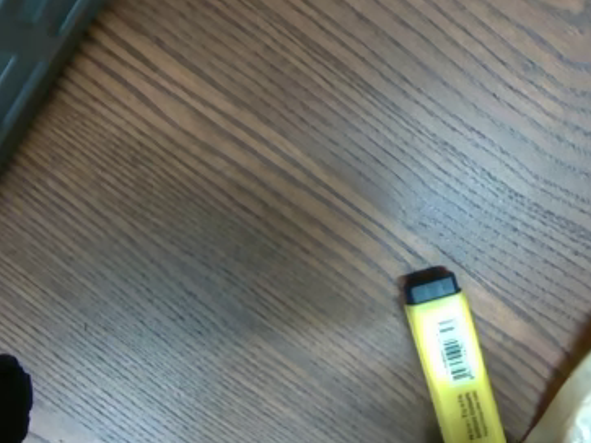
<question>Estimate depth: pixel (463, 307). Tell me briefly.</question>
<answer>Around 21.8 centimeters.</answer>
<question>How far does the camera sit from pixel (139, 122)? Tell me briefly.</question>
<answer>About 22.5 centimeters from the camera.</answer>
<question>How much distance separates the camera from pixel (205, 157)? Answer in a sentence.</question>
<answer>Its depth is about 22.6 centimeters.</answer>
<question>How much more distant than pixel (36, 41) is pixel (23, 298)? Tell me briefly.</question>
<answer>About 7.4 centimeters.</answer>
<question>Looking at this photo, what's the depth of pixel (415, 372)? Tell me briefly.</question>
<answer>Around 23.8 centimeters.</answer>
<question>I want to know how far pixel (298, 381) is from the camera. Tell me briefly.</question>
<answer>Roughly 24.0 centimeters.</answer>
